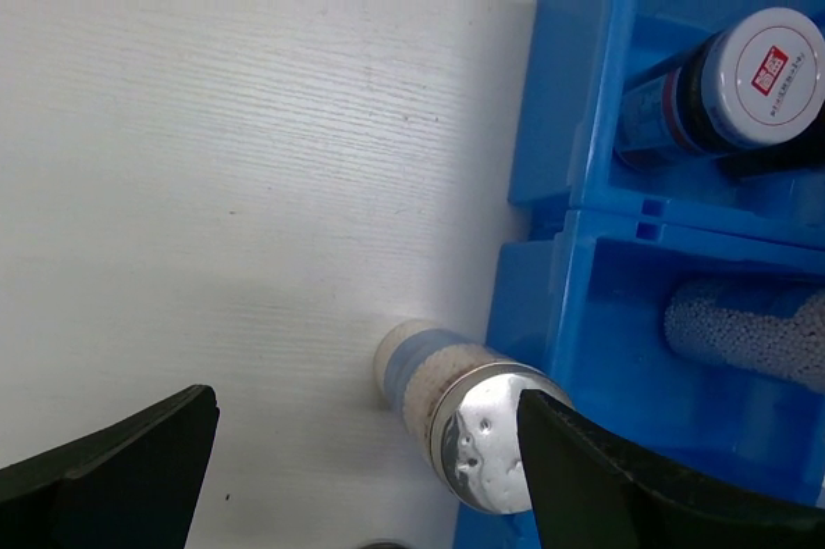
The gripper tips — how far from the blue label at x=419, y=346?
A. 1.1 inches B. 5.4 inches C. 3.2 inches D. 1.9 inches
B
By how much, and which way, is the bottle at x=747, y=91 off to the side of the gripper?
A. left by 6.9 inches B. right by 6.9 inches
B
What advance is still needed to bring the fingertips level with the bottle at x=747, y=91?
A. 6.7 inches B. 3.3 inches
A
